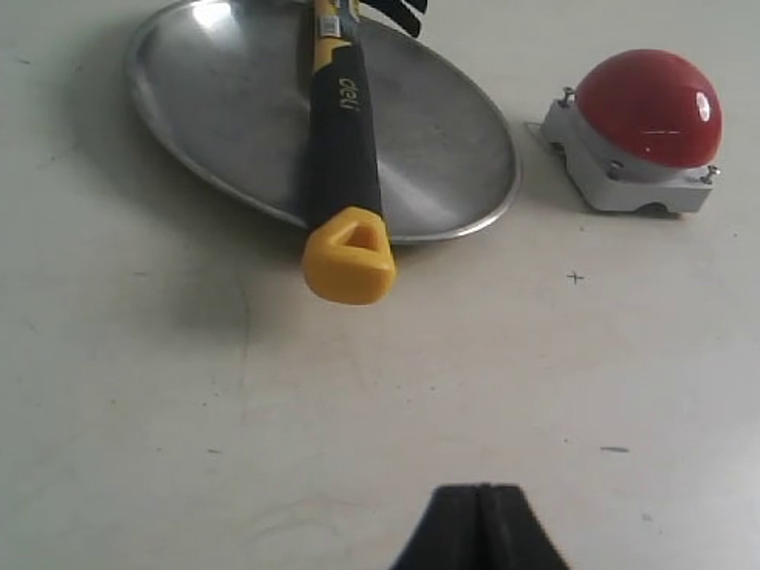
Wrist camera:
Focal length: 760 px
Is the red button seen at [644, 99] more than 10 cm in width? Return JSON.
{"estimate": false}
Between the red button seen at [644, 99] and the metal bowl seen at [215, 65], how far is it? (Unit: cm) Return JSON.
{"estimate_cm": 21.5}
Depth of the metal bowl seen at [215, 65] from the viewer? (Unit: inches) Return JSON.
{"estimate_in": 14.5}
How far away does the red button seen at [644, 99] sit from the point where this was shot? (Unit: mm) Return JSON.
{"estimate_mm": 399}
